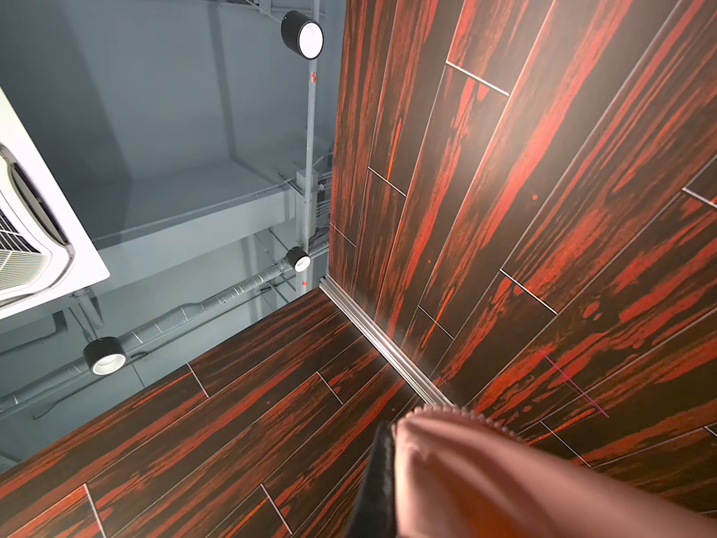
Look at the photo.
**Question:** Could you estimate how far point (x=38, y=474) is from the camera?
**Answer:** About 646 millimetres

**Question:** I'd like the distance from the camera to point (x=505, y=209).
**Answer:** About 452 millimetres

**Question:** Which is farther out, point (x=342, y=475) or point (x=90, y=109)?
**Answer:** Point (x=90, y=109)

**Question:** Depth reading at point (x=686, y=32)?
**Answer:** About 251 millimetres

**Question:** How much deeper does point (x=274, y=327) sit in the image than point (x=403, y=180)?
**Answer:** About 315 millimetres

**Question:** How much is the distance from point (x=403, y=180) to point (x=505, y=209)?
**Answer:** About 210 millimetres

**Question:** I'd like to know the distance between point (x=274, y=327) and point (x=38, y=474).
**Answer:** About 483 millimetres

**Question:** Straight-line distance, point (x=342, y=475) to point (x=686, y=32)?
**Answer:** About 861 millimetres

